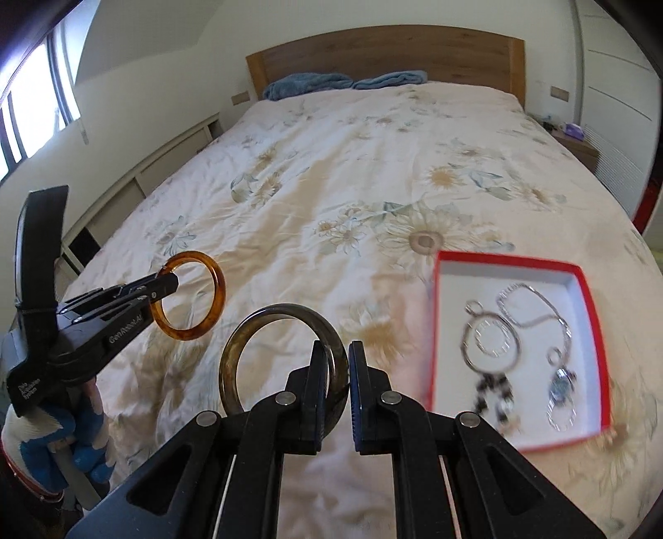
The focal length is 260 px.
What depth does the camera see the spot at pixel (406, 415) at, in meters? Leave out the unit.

0.066

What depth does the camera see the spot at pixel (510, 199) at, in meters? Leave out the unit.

0.361

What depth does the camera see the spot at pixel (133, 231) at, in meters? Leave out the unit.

0.600

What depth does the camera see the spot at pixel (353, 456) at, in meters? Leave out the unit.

0.189

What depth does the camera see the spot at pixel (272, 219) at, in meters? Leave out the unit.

0.400

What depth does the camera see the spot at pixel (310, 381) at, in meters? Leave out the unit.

0.088

